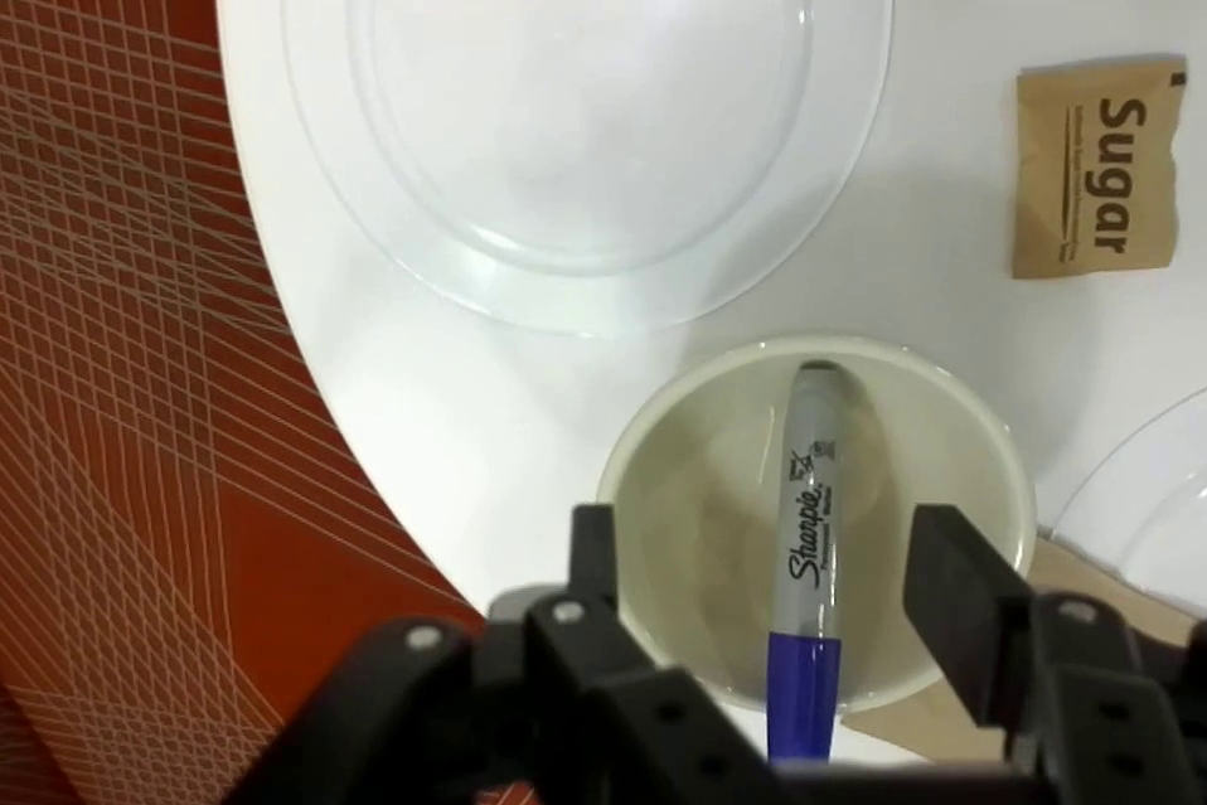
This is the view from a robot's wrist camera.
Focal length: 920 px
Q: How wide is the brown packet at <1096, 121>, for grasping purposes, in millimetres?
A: 45 millimetres
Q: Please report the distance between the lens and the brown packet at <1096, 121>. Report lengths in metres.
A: Estimated at 0.275 metres.
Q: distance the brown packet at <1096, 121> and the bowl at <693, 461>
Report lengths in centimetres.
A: I get 16.0 centimetres.
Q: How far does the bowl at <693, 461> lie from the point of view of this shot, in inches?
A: 12.7 inches, roughly.
